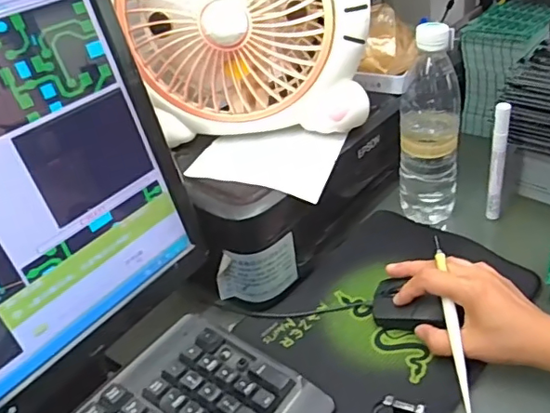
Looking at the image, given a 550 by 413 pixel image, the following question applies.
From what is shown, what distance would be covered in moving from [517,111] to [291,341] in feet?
1.14

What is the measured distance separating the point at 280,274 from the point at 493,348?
0.21m

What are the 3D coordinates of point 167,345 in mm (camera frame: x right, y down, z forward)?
(-87, 116, 473)

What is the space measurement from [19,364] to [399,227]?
1.339ft

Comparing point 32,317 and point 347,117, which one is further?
point 347,117

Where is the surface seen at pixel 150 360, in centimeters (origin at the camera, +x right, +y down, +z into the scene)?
(-9.8, 12.5, 46.4)

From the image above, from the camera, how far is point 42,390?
1.373 ft

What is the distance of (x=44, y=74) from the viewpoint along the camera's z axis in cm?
38.0

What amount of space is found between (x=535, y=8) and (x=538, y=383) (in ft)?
1.81

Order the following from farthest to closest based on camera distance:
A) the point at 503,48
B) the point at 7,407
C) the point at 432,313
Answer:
1. the point at 503,48
2. the point at 432,313
3. the point at 7,407

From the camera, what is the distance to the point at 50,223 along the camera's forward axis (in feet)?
1.32

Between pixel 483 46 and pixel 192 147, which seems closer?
pixel 192 147

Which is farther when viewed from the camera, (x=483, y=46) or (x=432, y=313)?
(x=483, y=46)

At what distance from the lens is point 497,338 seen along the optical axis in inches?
16.60

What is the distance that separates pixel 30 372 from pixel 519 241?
54.9 centimetres

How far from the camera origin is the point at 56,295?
0.41 metres

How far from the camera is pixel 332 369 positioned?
470 mm

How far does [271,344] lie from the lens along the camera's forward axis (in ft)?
1.66

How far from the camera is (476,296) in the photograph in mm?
430

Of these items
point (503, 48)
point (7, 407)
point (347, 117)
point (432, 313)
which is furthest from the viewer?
point (503, 48)

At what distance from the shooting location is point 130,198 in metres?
0.45

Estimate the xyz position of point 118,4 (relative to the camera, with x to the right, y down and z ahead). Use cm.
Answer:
(-13.6, -18.1, 48.8)

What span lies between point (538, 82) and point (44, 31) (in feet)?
1.49
